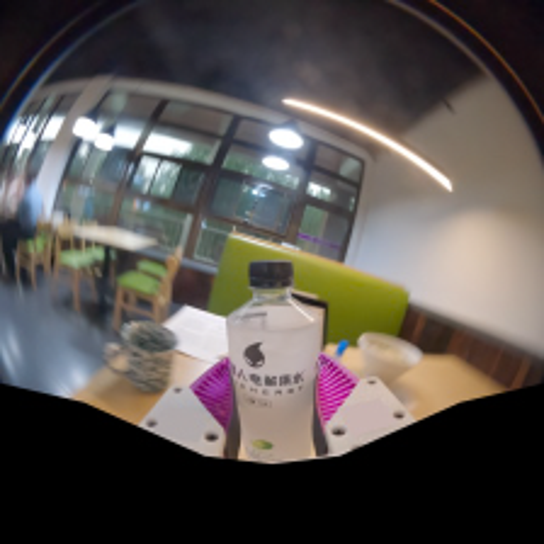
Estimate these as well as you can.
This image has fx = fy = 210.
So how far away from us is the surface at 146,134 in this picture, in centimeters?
Looks like 222.4 cm.
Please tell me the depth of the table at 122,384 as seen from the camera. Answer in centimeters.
Depth: 23.3 cm.
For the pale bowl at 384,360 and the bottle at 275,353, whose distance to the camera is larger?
That would be the pale bowl.
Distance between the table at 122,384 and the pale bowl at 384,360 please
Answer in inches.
Straight line: 21.9 in.
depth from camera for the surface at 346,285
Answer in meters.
1.289 m.
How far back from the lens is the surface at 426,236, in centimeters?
Approximately 134.2 cm.
